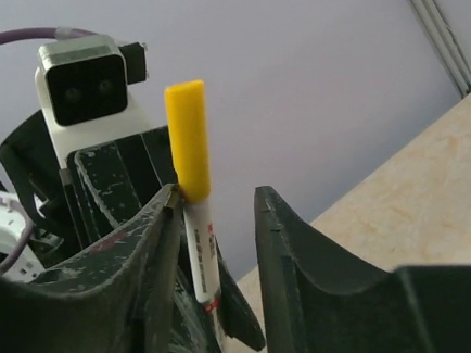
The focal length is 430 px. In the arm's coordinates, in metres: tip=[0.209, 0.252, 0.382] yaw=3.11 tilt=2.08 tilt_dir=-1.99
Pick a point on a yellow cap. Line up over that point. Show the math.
Yellow cap: pixel (186, 120)
Where the gripper would land: (220, 194)
Offset right in the picture ~ 0.007 m (measured parallel to the ground, though from here the point appears left of the landing spot)
Offset up in the picture ~ -0.010 m (measured parallel to the ground, though from here the point appears above the landing spot)
Picture right, in the arm's axes = (cos(yaw), sin(yaw)) = (cos(3.11), sin(3.11)) = (-1.000, 0.032)
Picture up, in the arm's axes = (-sin(yaw), cos(yaw)) = (-0.032, -1.000)
Move = offset right * picture right + offset up * picture up = 0.007 * (-1.000, 0.032) + (-0.010) * (-0.032, -1.000) = (-0.007, 0.010) m
Target = tip + move = (0.209, 0.252) + (-0.007, 0.010) = (0.202, 0.262) m
Distance to move = sqrt((-0.007)**2 + 0.010**2) = 0.012 m
Lined up to begin with (within 0.02 m)? 0.012 < 0.02, so yes
